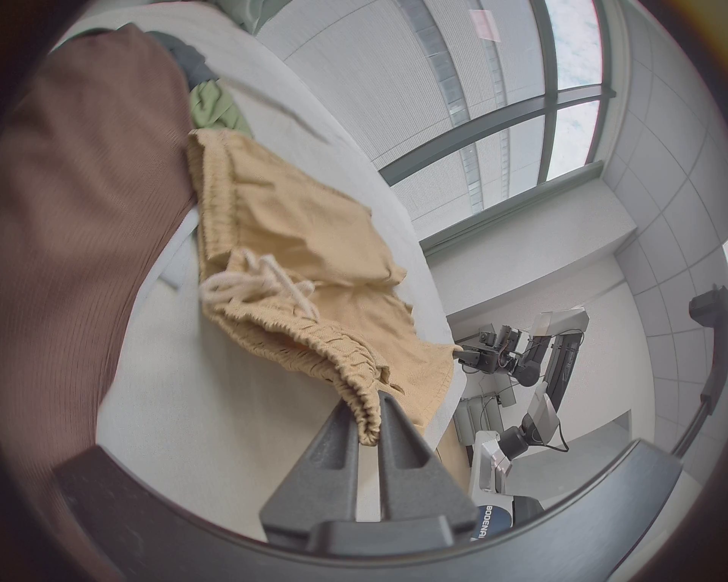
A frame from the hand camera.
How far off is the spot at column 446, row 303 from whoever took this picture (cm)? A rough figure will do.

211 centimetres

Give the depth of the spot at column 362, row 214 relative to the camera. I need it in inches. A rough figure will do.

17 inches

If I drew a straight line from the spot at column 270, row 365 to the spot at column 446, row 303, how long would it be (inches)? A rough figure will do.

87 inches

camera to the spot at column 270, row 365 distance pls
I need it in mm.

150 millimetres

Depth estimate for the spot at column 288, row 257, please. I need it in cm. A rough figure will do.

18 centimetres

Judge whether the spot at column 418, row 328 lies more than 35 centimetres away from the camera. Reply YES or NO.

YES

